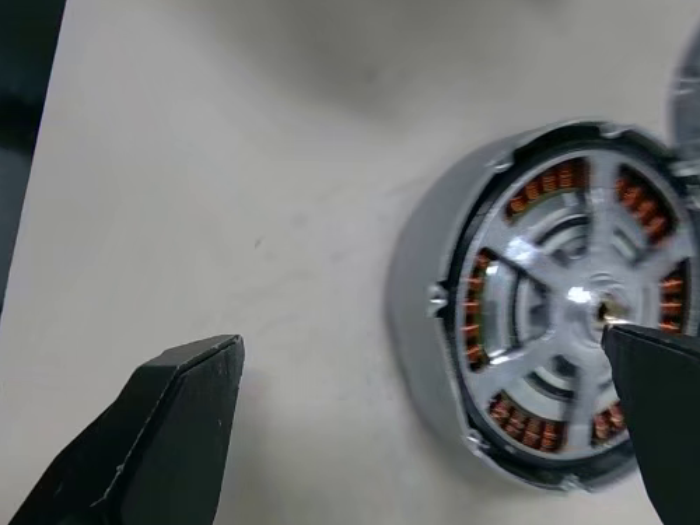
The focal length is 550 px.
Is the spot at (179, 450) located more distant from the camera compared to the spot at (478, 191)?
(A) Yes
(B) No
B
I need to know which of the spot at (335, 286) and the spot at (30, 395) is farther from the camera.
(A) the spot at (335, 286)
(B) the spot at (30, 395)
A
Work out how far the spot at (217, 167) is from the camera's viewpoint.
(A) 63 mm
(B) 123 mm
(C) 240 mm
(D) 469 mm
B
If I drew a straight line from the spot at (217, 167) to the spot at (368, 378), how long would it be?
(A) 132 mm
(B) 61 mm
B
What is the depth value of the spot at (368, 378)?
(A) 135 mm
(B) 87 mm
A
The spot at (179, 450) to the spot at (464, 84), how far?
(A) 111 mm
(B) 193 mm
A
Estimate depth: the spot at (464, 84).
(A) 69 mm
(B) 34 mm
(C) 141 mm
C
